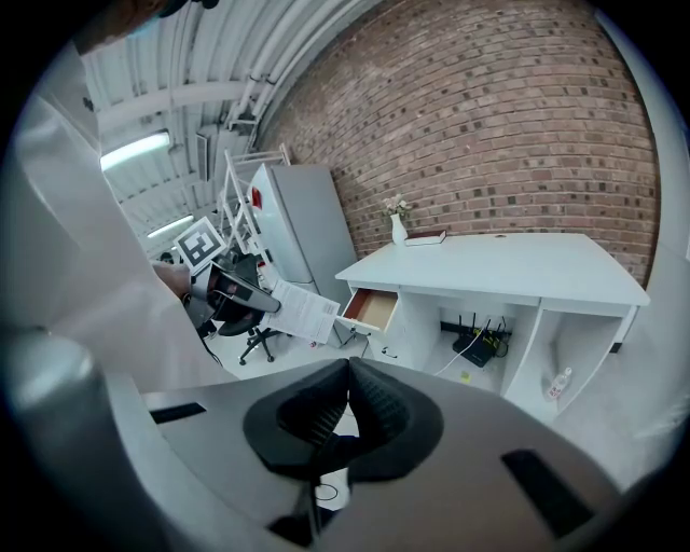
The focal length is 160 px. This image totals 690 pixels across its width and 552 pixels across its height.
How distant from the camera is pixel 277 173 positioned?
99.3 cm

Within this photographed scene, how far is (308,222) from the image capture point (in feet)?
3.89

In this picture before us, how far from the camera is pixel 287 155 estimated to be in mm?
1550

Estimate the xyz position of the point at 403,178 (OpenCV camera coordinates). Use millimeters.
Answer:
(406, -657, 985)

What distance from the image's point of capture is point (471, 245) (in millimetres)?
707

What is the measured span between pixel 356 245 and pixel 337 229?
0.28m

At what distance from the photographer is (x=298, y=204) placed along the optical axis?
44.01 inches

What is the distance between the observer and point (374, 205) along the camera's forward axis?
4.053ft

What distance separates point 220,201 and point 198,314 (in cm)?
336.5

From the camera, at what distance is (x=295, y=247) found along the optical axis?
1136 millimetres

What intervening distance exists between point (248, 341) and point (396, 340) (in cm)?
196.2

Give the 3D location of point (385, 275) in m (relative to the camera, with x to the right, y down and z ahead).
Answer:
(0.191, 0.004, 0.741)

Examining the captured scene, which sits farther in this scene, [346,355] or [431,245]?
[346,355]

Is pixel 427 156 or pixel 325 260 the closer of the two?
pixel 427 156

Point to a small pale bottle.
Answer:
(557, 384)

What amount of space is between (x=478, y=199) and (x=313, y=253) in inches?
45.27

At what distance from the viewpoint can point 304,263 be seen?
118.6cm
